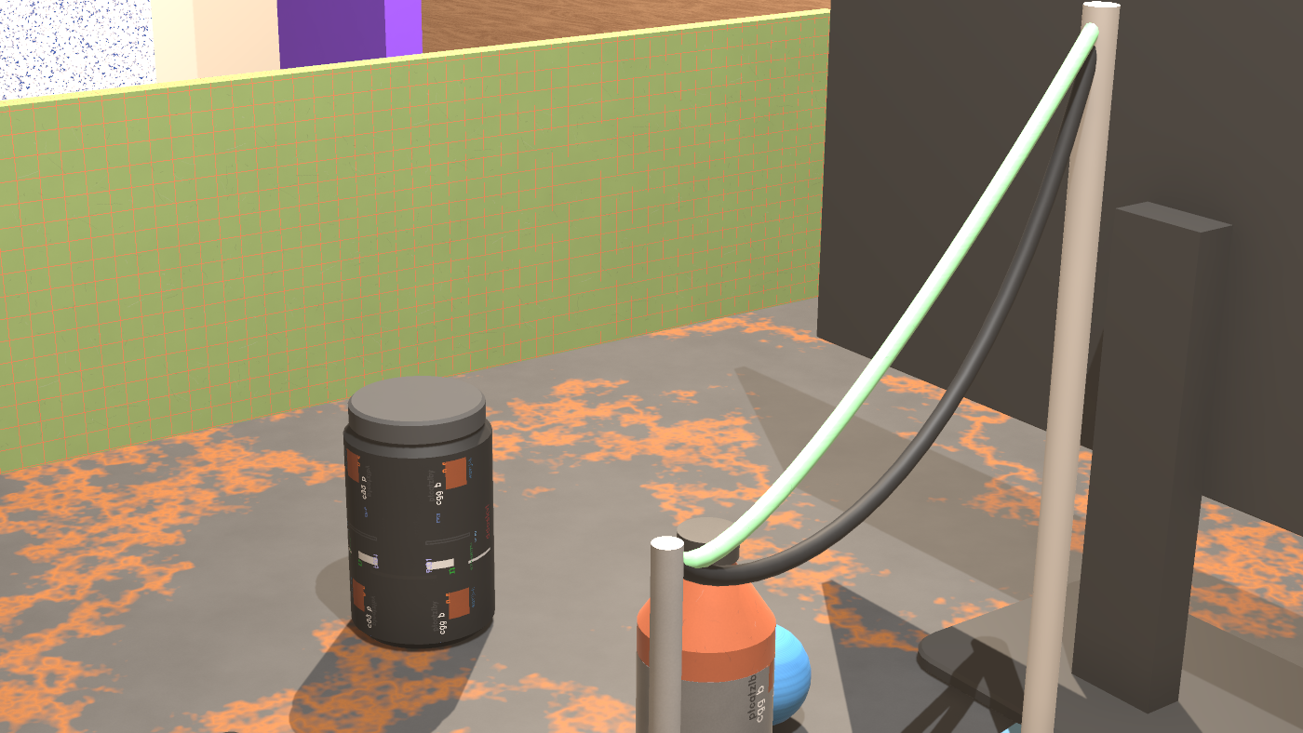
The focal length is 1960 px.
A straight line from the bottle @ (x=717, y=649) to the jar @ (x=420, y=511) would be 256 mm long.
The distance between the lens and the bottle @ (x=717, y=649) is 911 mm.
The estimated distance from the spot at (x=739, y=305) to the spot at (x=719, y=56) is 242 mm.
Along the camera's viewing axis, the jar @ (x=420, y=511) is 1104 mm out.
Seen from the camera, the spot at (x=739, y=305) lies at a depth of 1849 mm.
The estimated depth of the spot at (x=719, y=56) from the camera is 1752 mm.
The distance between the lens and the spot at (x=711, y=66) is 1749 mm.
